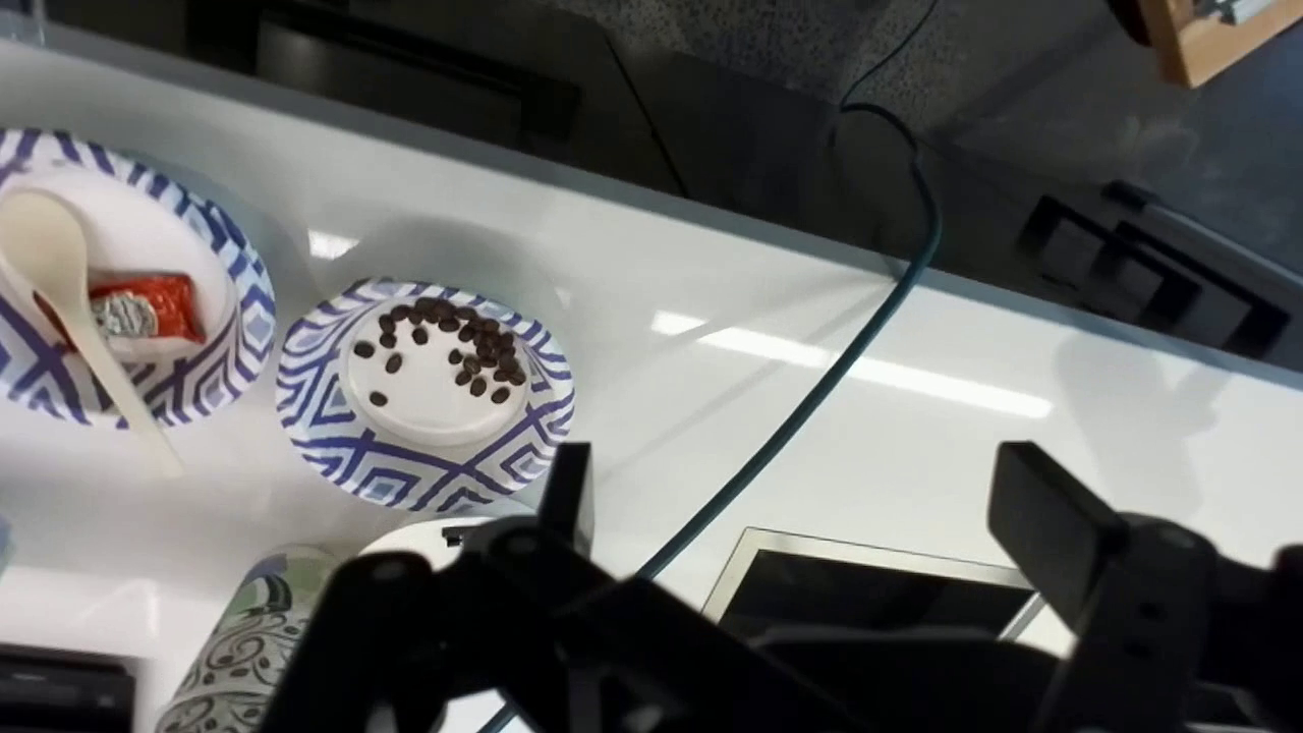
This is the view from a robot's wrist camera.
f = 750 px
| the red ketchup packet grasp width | 3 cm |
